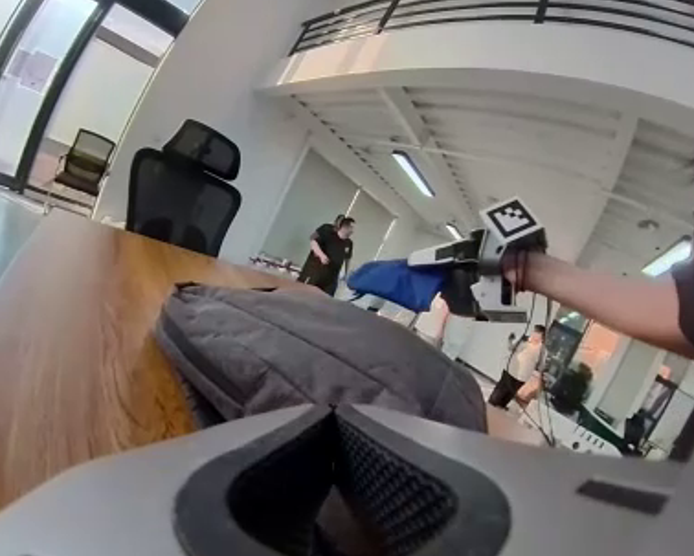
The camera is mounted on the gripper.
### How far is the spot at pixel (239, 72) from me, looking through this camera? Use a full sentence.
The spot at pixel (239, 72) is at a depth of 9.5 ft.

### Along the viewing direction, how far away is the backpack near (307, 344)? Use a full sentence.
The distance from the camera to the backpack near (307, 344) is 0.8 ft.

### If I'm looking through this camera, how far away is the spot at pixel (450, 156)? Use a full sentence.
The range from the camera to the spot at pixel (450, 156) is 10.8 ft.

